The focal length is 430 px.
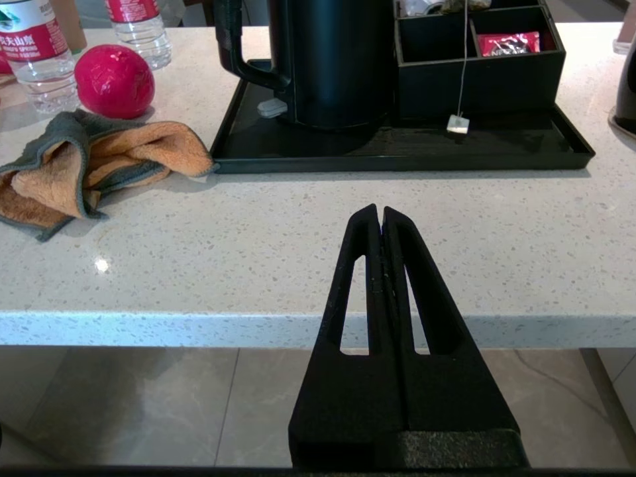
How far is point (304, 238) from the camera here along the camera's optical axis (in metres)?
0.345

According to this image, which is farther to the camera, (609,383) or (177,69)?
(609,383)

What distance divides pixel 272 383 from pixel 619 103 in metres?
0.978

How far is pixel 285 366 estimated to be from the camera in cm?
116.1

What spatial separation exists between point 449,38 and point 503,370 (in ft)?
3.007

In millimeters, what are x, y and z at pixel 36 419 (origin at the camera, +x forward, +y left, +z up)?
(1103, 711, -459)

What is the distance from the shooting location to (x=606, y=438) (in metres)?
0.958

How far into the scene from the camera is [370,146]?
0.428 metres

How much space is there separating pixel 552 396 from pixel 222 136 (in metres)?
1.043

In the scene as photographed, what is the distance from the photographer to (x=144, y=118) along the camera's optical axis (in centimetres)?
50.1

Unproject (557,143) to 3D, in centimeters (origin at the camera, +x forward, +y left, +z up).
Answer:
(41.3, -23.9, 9.5)

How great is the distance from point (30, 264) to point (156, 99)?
0.274m

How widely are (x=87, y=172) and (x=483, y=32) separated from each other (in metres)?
0.448

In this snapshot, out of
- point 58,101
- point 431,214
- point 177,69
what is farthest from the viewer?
point 177,69

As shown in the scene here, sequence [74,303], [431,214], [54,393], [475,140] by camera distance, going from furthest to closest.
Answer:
1. [54,393]
2. [475,140]
3. [431,214]
4. [74,303]

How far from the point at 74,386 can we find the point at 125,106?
3.184 feet

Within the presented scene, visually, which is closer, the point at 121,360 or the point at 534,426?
the point at 534,426

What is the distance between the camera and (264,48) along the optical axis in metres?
0.630

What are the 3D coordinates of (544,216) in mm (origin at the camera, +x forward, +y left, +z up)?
(347, -191, 19)

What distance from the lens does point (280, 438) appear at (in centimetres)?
102.9

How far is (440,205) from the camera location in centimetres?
36.2

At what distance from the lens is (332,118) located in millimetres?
452

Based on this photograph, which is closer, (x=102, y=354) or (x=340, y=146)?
(x=340, y=146)
